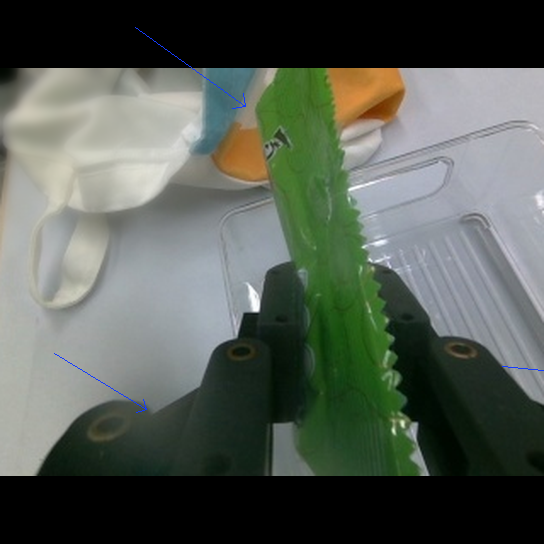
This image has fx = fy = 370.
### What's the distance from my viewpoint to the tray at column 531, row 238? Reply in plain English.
It's roughly 215 millimetres from the lens.

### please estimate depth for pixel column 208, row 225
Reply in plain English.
I'd estimate 275 millimetres.

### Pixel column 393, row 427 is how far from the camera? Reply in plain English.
Depth: 60 millimetres.

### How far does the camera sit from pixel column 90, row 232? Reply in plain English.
Pixel column 90, row 232 sits about 273 millimetres away.

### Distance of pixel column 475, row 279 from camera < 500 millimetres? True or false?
true

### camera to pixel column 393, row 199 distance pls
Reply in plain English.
Roughly 247 millimetres.

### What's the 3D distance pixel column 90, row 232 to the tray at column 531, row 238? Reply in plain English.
My estimate is 294 millimetres.

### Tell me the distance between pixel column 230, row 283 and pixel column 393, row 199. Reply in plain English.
Around 124 millimetres, point to point.

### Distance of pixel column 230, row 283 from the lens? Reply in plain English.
252 millimetres, roughly.

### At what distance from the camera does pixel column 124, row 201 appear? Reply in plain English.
Looks like 229 millimetres.

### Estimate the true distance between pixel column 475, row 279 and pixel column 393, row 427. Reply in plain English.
Roughly 184 millimetres in a straight line.

